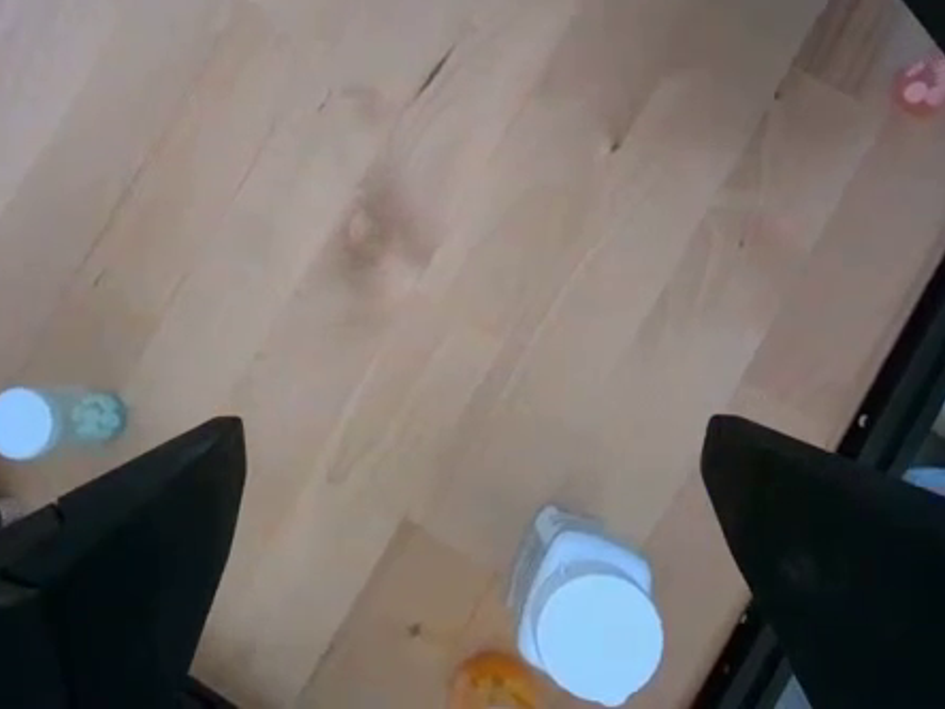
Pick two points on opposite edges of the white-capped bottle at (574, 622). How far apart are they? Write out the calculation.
True size ≈ 5.1 cm
Edge pixels: (540, 668), (629, 548)
Size in pixels = √((629 − 540)² + (668 − 548)²) = 149 px
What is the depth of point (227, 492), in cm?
9.9
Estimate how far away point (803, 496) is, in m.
0.080
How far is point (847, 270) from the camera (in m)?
0.299
